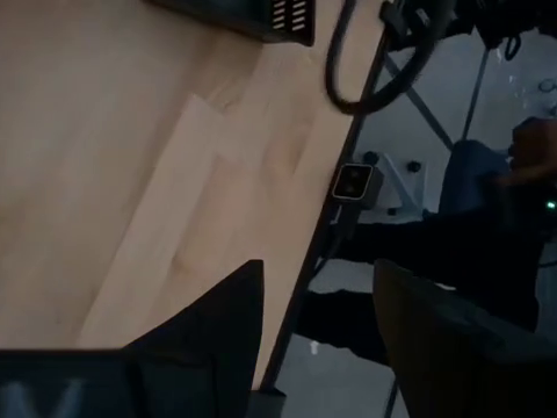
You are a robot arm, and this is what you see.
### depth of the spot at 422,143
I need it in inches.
87.3 inches

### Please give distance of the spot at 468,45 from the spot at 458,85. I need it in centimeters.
30.5 centimeters

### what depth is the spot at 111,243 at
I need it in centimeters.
29.6 centimeters

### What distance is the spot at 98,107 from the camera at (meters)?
0.283 meters

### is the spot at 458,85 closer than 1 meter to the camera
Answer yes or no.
no

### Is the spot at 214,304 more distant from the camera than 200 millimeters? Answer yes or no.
no

